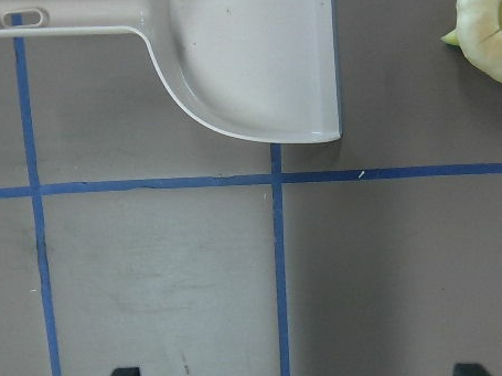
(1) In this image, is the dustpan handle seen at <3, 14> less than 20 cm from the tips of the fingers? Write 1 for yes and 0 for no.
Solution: 0
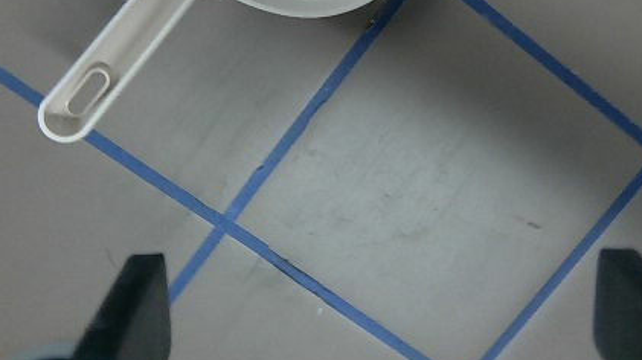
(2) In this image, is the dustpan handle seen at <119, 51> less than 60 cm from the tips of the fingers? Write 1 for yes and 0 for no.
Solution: 1
